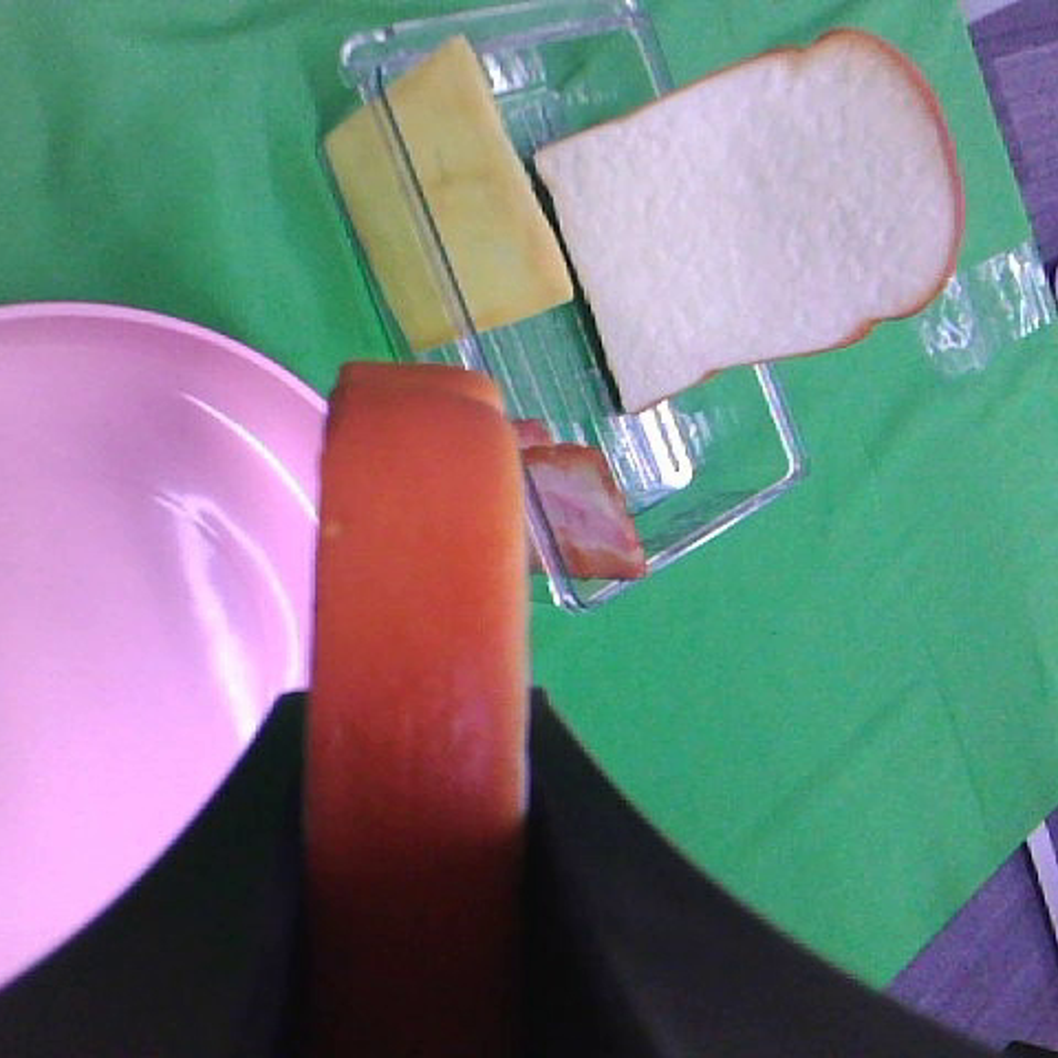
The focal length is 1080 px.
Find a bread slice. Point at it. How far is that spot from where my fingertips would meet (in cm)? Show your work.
Where the fingertips would meet: at (400, 766), depth ~ 12.1 cm
Bread slice: at (770, 210), depth ~ 37.5 cm
Ahead = object depth - fingertip depth = 37.5 - 12.1 = 25.4 cm
Right of the fingertips ~ 12.7 cm
Down from the fingertips ~ -12.4 cm
Total distance = sqrt(ahead**2 + right**2 + down**2) = sqrt(25.4**2 + 12.7**2 + (-12.4)**2) = 31.0 cm
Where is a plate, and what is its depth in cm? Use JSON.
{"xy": [5, 552], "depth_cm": 29.0}
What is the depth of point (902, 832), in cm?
49.5
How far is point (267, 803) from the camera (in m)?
0.09
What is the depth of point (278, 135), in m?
0.36
